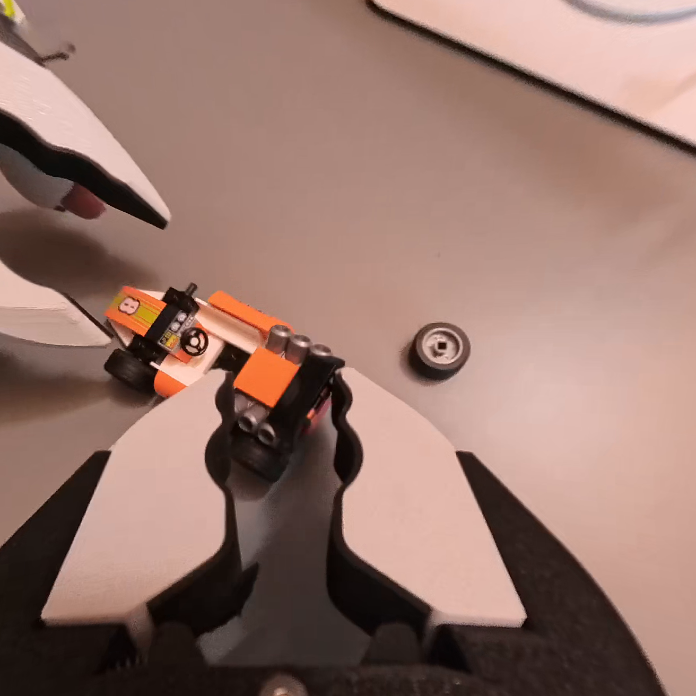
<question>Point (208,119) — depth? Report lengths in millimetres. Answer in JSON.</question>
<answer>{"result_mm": 226}</answer>
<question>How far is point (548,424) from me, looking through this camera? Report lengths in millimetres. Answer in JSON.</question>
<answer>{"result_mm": 167}</answer>
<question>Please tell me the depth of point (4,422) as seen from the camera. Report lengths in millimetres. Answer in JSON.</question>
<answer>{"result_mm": 160}</answer>
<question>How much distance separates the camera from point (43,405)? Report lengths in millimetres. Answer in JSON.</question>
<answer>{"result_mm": 164}</answer>
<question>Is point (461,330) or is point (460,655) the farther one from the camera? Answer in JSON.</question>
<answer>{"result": "point (461,330)"}</answer>
